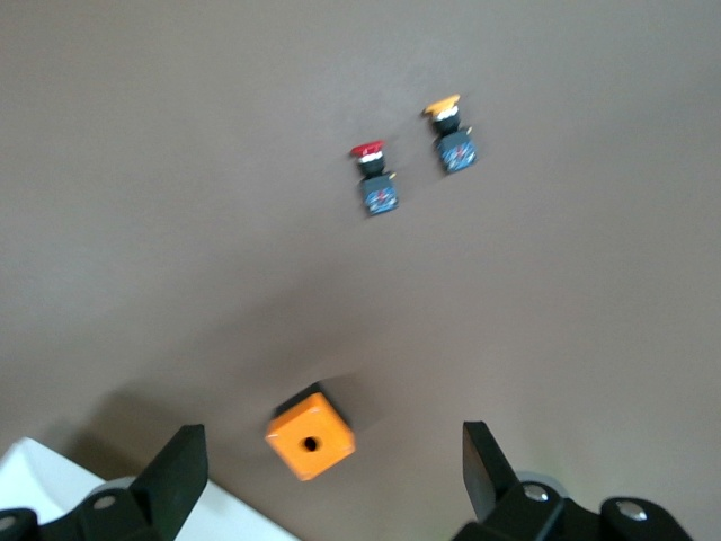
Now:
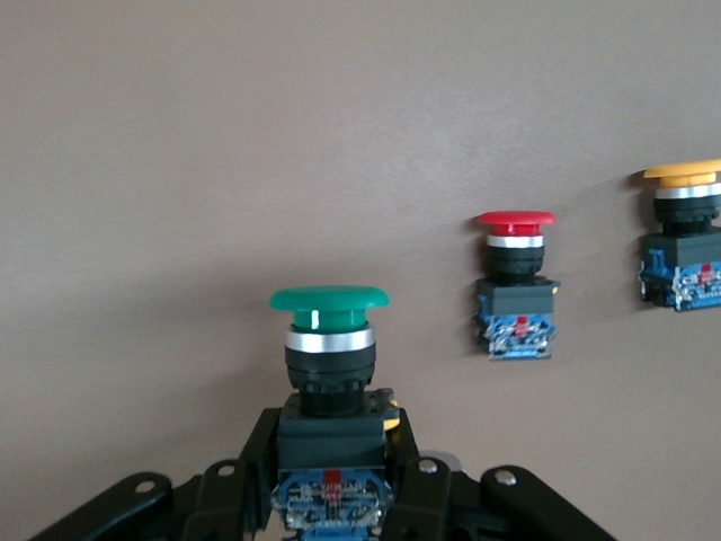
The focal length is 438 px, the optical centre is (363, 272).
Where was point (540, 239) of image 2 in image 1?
[380, 153]
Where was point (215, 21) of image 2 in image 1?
[204, 85]
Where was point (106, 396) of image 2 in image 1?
[201, 277]
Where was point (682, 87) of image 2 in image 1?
[436, 61]
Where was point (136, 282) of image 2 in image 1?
[201, 219]
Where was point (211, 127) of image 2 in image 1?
[216, 137]
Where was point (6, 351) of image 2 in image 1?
[149, 266]
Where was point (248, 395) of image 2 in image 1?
[267, 261]
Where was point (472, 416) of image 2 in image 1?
[376, 247]
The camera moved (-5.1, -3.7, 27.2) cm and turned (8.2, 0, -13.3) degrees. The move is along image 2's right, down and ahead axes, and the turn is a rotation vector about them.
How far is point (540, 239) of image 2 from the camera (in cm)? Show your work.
Same point in image 1: (380, 153)
Lens distortion: small
Without the rotation = (380, 153) rotated by (-8.2, 0, 13.3) degrees = (399, 225)
Parallax in x = 399 − 540 = -141 px
Pixels from centre = 399 − 363 = 36 px
Depth = (focal length × move right − pixels from centre × move ahead) / parallax = (438 × (-5.1) − 36 × 27.2) / (-141) = (-2233.8 − 979.2) / (-141) = -3213 / (-141) = 22.8 cm
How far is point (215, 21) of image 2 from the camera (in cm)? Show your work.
Same point in image 1: (204, 85)
Lens distortion: small
Without the rotation = (204, 85) rotated by (-8.2, 0, 13.3) degrees = (250, 126)
Parallax in y = 126 − 21 = 105 px
Pixels from centre = 126 − 272 = -146 px
Depth = (focal length × move down − pixels from centre × move ahead) / parallax = (438 × (-3.7) − (-146) × 27.2) / 105 = (-1620.6 − (-3971.2)) / 105 = 2350.6 / 105 = 22.4 cm
